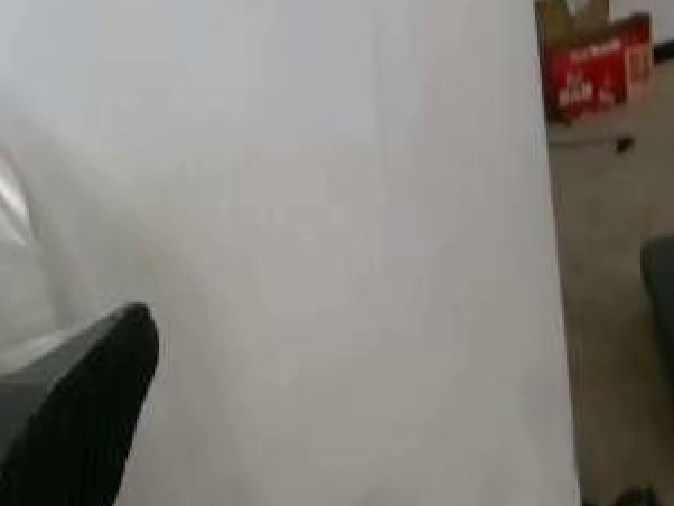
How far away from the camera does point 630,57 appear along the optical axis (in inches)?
91.26

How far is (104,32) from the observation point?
1.623 feet

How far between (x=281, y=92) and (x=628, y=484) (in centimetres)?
53.0

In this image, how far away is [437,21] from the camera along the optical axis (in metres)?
0.520

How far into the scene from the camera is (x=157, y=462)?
548 millimetres

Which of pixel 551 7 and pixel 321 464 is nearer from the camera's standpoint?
pixel 321 464

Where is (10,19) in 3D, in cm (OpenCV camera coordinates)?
(-21.0, -11.2, 48.7)

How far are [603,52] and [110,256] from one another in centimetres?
208.6

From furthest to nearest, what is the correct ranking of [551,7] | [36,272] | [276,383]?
[551,7] > [276,383] > [36,272]

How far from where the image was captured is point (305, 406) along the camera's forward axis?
555 millimetres

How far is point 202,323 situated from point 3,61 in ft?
0.601

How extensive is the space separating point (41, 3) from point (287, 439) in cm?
28.4

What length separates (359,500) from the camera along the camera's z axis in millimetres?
574

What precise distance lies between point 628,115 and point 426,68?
1809mm

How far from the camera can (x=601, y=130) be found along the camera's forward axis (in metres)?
2.099

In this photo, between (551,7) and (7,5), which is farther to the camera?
(551,7)

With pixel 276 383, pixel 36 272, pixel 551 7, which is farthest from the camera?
pixel 551 7

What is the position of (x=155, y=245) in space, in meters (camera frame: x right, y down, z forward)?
(-0.127, -0.003, 0.521)

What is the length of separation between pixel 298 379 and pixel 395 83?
0.179m

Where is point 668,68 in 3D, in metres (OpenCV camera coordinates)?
(1.142, -0.475, 2.461)

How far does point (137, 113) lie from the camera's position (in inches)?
19.89

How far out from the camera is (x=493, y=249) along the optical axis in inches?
21.80
